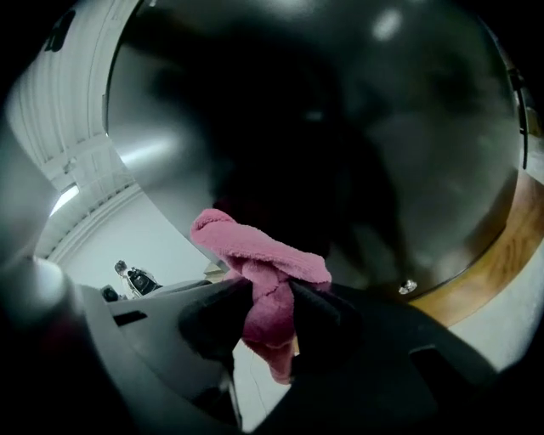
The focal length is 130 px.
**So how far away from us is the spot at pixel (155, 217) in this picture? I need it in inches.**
94.6 in

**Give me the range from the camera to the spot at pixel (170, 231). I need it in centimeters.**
256.6 cm

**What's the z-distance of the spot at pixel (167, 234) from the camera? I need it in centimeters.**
249.1 cm

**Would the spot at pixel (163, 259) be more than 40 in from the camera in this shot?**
Yes

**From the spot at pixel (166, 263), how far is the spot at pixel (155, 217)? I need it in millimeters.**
1081 mm

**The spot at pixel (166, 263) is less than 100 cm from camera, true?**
No

